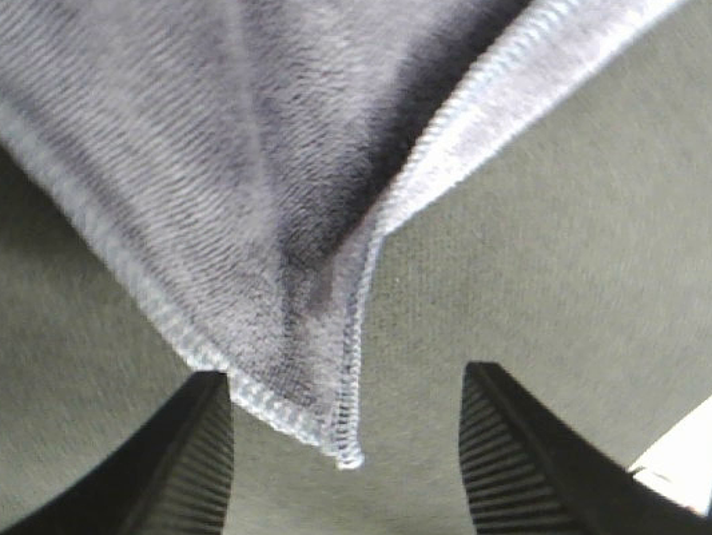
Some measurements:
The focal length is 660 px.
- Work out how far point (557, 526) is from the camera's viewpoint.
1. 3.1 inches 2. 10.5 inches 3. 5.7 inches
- 1.
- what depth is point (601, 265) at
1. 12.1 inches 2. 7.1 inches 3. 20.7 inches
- 2.
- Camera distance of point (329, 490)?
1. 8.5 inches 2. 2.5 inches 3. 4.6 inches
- 1.
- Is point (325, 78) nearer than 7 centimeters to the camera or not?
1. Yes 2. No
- 2.
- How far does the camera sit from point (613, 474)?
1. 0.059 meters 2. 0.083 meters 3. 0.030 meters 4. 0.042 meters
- 2.
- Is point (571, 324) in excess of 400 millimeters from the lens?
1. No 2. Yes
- 1.
